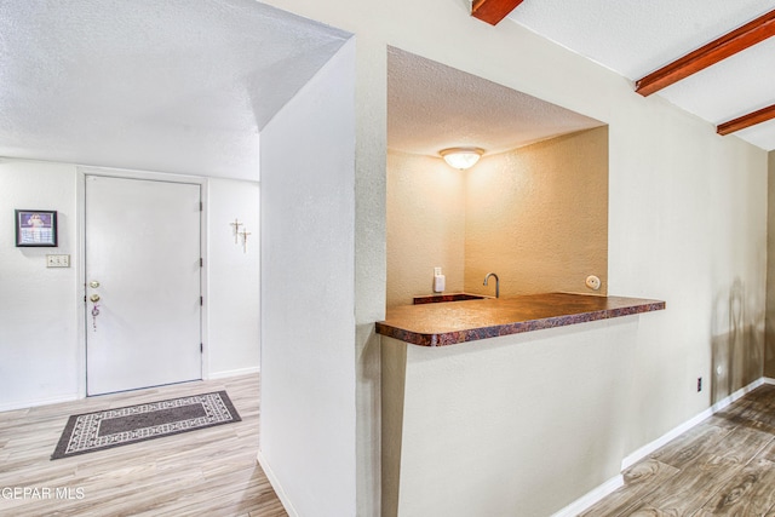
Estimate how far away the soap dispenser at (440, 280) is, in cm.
291.8
